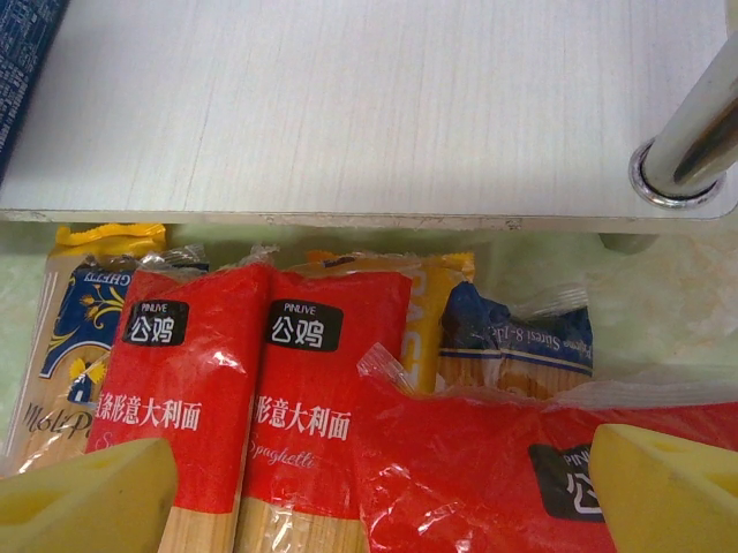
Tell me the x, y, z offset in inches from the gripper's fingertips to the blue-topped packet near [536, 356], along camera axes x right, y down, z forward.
[2.7, -0.1, 3.9]
